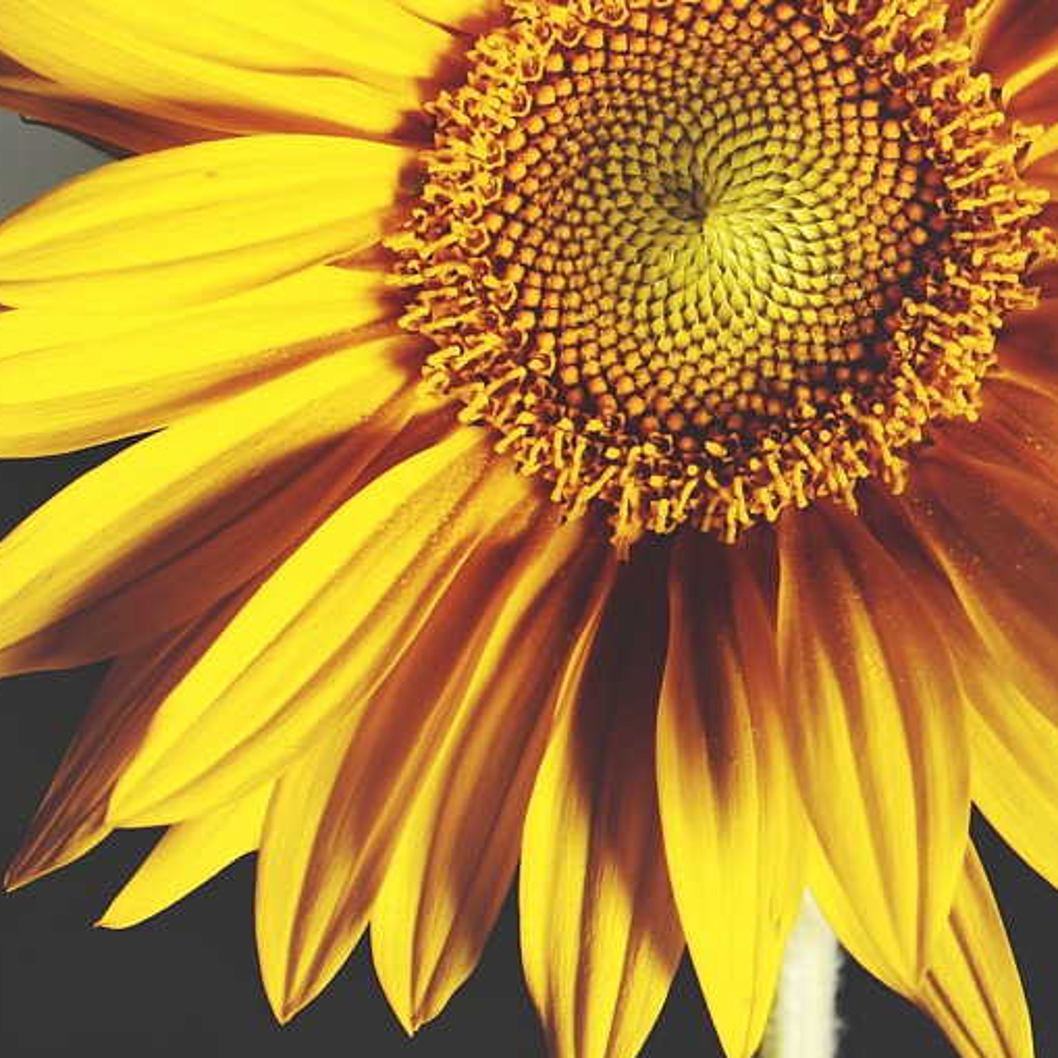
How far off is the yellow petal at (98, 366) from whoever took this picture? I need it in cm. Roughly is fine.
=> 29
Please determine how far apart the flower center disc at (716, 223) and the yellow petal at (98, 366) are. I need it in cm. Roughly is fine.
=> 6
At what distance from the camera does the flower center disc appear? I need it in cm. Roughly is fine.
=> 32
